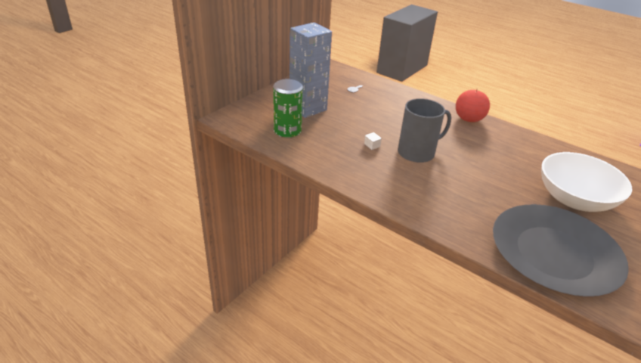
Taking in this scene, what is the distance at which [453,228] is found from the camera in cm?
91.3

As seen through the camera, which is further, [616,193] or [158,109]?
[158,109]

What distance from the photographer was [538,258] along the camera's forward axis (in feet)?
2.805

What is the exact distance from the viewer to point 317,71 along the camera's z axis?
115.7 centimetres

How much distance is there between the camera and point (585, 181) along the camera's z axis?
3.394 feet

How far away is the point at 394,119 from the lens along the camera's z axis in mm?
1229

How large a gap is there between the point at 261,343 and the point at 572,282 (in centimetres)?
100.9

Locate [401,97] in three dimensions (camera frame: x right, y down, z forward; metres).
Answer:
(0.222, -0.231, 1.327)

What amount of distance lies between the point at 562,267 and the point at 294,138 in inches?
24.25

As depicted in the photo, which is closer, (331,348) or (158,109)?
(331,348)

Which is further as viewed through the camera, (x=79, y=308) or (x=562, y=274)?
(x=79, y=308)

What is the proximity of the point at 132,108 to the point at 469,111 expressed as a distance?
2.044 meters

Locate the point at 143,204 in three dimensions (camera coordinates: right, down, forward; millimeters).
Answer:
(-741, 97, 2037)

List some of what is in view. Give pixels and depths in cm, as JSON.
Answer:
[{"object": "plate", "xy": [560, 249], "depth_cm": 87.4}, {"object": "block", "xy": [373, 141], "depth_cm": 109.8}, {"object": "box", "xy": [311, 65], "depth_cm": 113.5}, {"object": "can", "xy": [287, 108], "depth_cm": 108.1}]

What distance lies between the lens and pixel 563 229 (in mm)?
916

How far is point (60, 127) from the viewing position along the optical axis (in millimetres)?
2478

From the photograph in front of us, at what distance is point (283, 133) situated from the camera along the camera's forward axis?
1.121 meters

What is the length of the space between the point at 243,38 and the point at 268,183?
1.654ft
